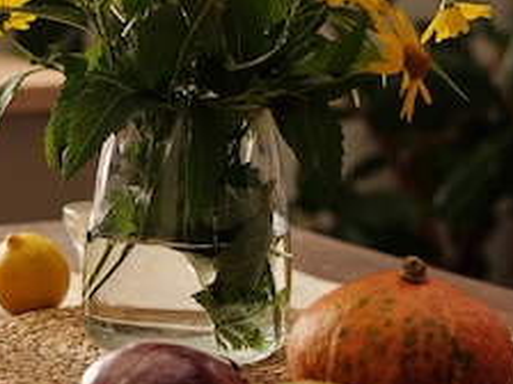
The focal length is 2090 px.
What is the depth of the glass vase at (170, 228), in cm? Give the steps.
Edge pixels: (254, 112), (254, 363)
Physical span ≈ 20.0 cm
Apparent span = 363 - 112 = 251 px
Depth = focal length · physical span / apparent span = 2090 · 20.0 / 251 = 166.5 cm
